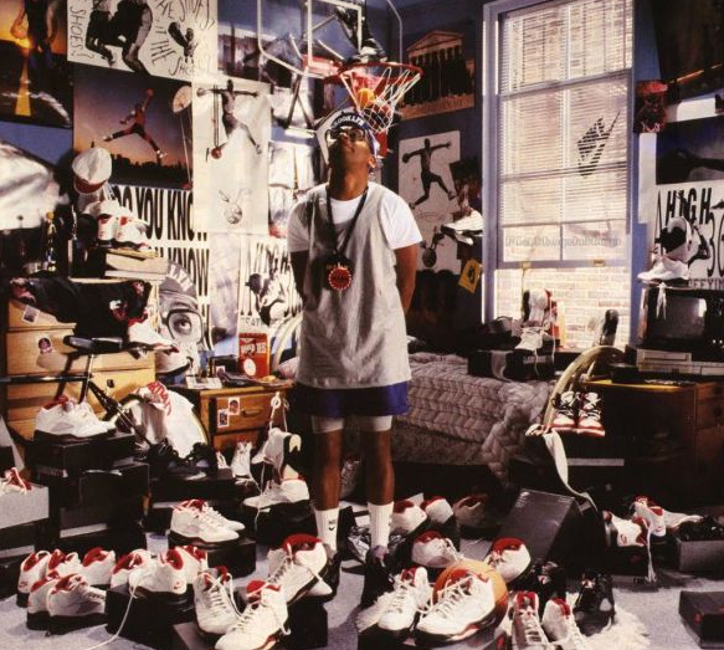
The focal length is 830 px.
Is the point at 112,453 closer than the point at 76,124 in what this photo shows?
Yes

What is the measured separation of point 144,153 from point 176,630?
330 cm

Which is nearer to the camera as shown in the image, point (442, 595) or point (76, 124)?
point (442, 595)

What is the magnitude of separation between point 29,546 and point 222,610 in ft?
4.40

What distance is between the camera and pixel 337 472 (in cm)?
309

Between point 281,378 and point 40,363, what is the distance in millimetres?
1639

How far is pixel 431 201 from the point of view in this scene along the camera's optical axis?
617 cm

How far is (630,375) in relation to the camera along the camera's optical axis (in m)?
4.30

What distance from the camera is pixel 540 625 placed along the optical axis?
256 centimetres

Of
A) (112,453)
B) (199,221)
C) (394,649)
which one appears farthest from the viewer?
(199,221)

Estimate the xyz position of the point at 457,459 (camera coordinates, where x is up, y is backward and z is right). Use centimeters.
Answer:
(-73, -448, 52)

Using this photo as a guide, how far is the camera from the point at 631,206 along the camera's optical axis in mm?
5130

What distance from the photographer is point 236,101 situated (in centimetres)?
548

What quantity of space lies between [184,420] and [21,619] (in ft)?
5.74

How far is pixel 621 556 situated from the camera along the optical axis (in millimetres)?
3241

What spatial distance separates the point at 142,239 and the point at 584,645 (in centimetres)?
318

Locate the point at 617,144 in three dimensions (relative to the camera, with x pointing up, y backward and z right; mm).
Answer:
(1143, -5283, 1625)

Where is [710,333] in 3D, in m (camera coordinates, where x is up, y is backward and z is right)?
(-0.05, -4.33, 1.82)

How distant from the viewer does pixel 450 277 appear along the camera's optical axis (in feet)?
20.0

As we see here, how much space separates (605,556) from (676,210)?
2.44 m

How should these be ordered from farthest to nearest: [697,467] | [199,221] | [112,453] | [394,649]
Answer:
1. [199,221]
2. [697,467]
3. [112,453]
4. [394,649]

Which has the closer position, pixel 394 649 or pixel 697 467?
pixel 394 649

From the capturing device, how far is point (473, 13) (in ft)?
19.5
